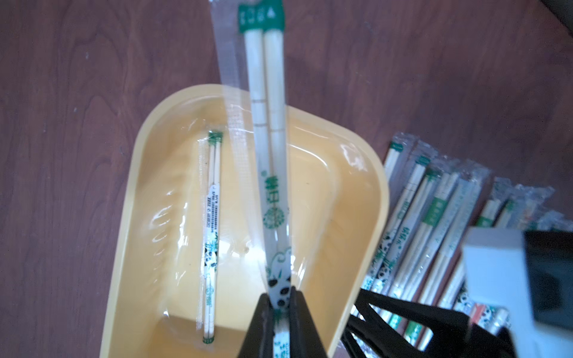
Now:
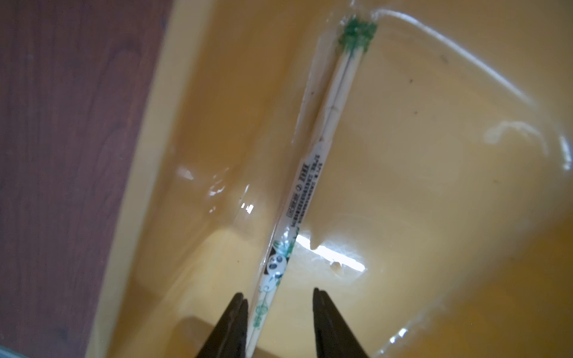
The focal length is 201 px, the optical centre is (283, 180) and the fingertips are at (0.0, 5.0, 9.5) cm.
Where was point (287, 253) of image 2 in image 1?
[214, 248]
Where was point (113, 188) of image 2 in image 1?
[102, 238]
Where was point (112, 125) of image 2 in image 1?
[98, 202]
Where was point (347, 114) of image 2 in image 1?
[223, 170]
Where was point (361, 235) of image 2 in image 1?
[254, 229]
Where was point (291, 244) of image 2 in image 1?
[215, 242]
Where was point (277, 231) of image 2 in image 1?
[205, 238]
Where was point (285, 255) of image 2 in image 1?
[213, 250]
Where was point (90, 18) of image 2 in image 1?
[82, 153]
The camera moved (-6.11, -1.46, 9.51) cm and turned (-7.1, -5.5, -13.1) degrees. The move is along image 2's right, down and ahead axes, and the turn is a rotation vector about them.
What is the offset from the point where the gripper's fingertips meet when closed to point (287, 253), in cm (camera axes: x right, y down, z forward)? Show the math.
Match in image 1: (214, 248)
Lens distortion: small
Corrected for the turn = (214, 248) rotated by (7.1, 5.5, 13.1) degrees = (226, 206)
Disparity in x = 226 - 287 = -61 px
Pixels from centre = 226 - 283 = -57 px
Depth = (focal length * move right - pixels from centre * move ahead) / disparity = (201 * (-6.11) - (-57) * 9.51) / (-61) = (-1228.11 - (-542.07)) / (-61) = -686.04 / (-61) = 11.2 cm
Right of the camera ≈ 0.2 cm
Down from the camera ≈ 3.8 cm
Offset = (right, down, depth) - fingertips = (0.2, 3.8, 11.2) - (0.0, 5.0, 9.5) = (0.2, -1.2, 1.7) cm
Between the fingers? no
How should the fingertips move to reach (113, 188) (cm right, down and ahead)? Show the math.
Match in image 1: (102, 238)
Lens distortion: small
Corrected for the turn = (102, 238) rotated by (7.1, 5.5, 13.1) degrees = (132, 172)
Disparity in x = 132 - 113 = 19 px
Pixels from centre = 132 - 283 = -151 px
Depth = (focal length * move right - pixels from centre * move ahead) / disparity = (201 * (-6.11) - (-151) * 9.51) / 19 = (-1228.11 - (-1436.01)) / 19 = 207.9 / 19 = 10.9 cm
Right of the camera = (x - centre x) * depth / focal length = (113 - 283) * 10.9 / 201 = -9.2 cm
Down from the camera = (y - centre y) * depth / focal length = (188 - 180) * 10.9 / 201 = 0.4 cm
Offset = (right, down, depth) - fingertips = (-9.2, 0.4, 10.9) - (0.0, 5.0, 9.5) = (-9.2, -4.6, 1.4) cm
Between the fingers? no
